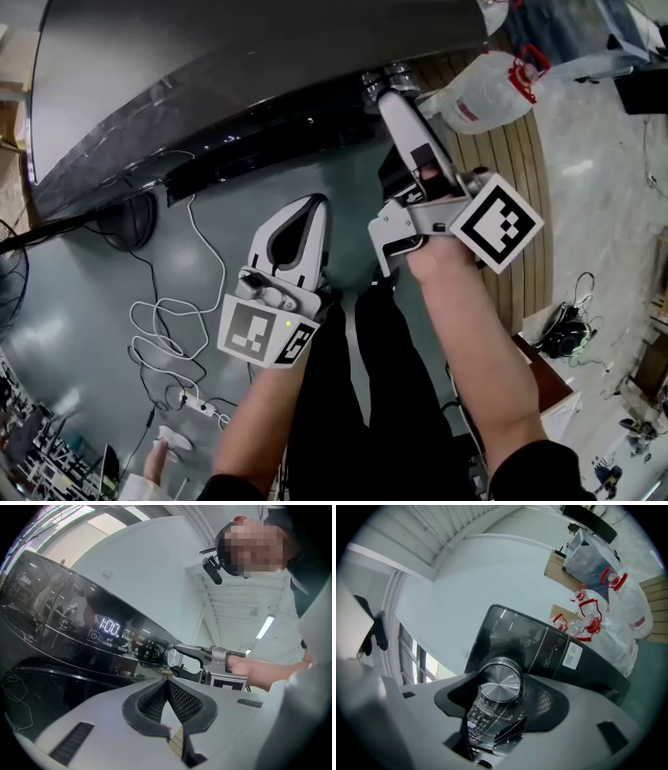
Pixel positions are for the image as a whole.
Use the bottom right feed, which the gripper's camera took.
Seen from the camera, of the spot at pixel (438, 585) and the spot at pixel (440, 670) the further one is the spot at pixel (440, 670).
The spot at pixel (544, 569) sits 80.0 centimeters from the camera.
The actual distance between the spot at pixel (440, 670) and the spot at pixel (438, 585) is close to 179.1 centimeters.
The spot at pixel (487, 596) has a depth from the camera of 90.9 centimeters.
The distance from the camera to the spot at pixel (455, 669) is 102.5 centimeters.
